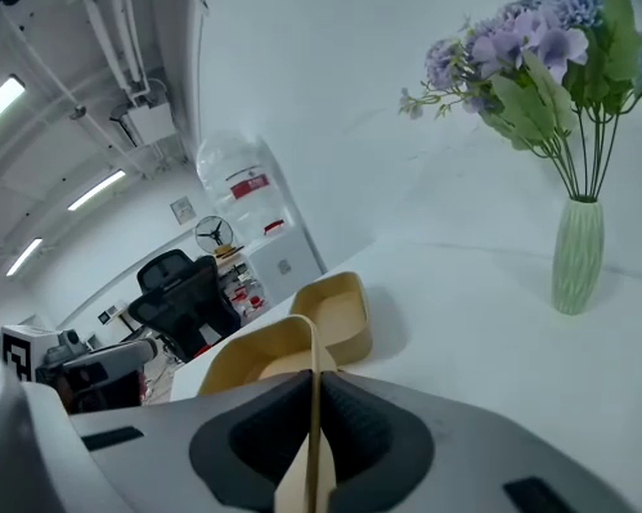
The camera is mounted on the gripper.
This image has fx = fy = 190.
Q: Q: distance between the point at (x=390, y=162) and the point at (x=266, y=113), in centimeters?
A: Roughly 57.9 centimeters
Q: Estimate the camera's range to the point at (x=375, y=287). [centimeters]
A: Roughly 35.3 centimeters
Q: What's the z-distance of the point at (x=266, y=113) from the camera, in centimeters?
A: Roughly 67.0 centimeters
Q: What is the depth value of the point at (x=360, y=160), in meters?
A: Roughly 0.458 meters
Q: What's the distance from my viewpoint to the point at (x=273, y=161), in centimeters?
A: Roughly 83.6 centimeters
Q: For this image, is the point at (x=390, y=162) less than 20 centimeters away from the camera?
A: Nope
